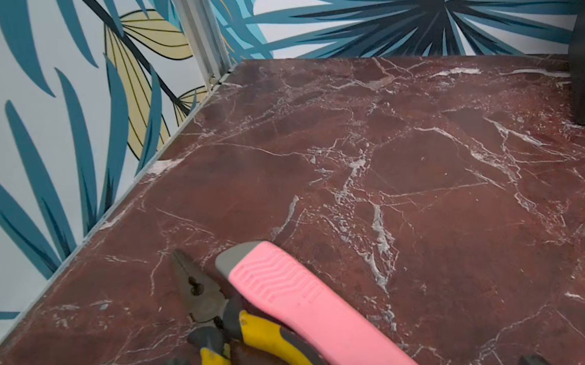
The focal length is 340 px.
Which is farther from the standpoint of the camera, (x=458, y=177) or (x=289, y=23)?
(x=289, y=23)

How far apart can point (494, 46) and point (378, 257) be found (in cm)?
33.1

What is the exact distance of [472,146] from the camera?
10.58 inches

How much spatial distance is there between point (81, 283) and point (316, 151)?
0.19 metres

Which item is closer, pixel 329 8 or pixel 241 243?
pixel 241 243

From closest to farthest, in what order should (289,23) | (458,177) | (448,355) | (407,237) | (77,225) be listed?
(448,355) → (407,237) → (458,177) → (77,225) → (289,23)

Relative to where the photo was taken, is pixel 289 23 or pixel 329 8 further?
pixel 289 23

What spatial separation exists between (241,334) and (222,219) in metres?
0.10

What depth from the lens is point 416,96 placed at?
339 mm

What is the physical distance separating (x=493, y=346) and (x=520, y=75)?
0.933ft

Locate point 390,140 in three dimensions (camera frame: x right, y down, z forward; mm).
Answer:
(90, -36, 298)

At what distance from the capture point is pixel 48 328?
0.24 meters

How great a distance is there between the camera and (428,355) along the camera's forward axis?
6.69 inches

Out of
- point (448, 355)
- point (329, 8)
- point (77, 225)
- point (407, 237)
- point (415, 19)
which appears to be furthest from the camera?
point (329, 8)

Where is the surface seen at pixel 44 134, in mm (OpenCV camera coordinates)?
(-206, -39, 333)

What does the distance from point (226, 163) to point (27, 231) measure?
0.17 meters

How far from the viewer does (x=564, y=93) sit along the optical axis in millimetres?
289

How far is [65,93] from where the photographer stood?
1.142 feet

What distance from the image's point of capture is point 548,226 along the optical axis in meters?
0.20

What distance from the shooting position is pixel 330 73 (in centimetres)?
40.9

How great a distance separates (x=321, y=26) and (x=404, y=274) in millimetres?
348

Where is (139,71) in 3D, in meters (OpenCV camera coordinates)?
(-0.168, -0.119, 0.423)

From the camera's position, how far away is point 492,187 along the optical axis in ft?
0.77
